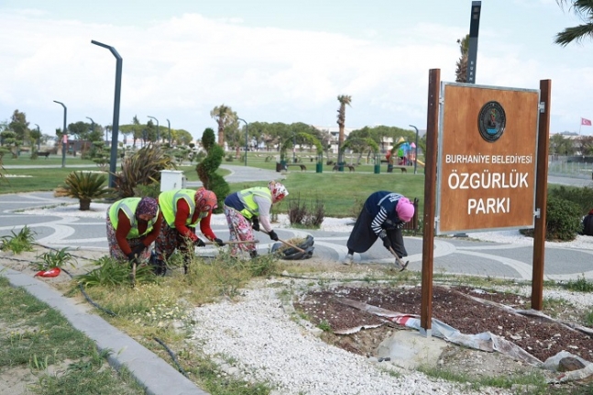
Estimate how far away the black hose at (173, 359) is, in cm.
469.1
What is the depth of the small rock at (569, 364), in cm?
470.3
